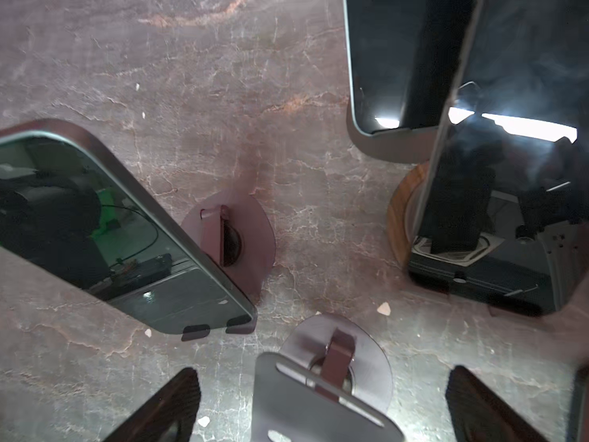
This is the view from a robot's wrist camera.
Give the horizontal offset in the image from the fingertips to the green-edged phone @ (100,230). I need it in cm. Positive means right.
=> -9
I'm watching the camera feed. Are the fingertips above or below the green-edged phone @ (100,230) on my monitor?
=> below
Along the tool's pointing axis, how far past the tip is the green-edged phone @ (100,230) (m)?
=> 0.04
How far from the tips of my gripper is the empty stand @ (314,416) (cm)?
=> 2
